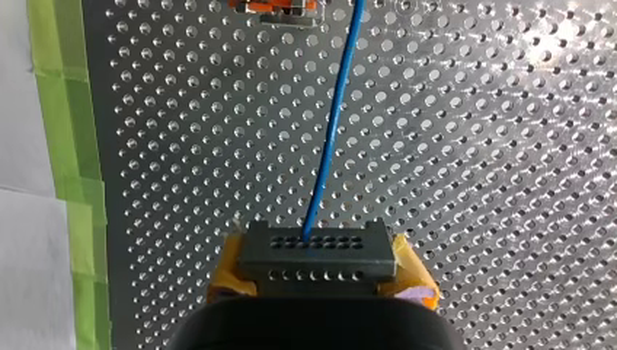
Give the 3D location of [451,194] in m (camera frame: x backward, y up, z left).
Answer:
(-0.384, -0.006, -0.124)

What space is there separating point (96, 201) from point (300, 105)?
0.224 metres

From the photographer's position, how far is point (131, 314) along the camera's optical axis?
47.3 centimetres

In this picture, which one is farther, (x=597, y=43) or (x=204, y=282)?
(x=204, y=282)

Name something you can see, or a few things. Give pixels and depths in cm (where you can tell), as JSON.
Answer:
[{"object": "perforated metal table", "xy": [472, 181], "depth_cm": 37.8}, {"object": "orange-tipped clip", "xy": [272, 5]}]

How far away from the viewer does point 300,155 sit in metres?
0.388

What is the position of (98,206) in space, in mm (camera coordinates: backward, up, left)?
(-431, -19, 208)

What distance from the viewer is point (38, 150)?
16.43 inches

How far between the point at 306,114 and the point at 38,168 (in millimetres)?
266

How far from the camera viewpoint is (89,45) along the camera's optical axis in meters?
0.376

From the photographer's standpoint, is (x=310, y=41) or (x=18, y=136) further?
(x=18, y=136)

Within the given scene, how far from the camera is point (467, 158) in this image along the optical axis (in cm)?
37.2

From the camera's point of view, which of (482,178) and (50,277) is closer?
(482,178)

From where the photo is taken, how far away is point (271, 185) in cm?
40.5

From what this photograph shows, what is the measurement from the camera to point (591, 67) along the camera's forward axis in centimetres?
33.6

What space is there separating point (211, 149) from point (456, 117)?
8.39 inches

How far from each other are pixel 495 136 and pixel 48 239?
0.443m

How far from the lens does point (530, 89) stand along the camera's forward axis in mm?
347
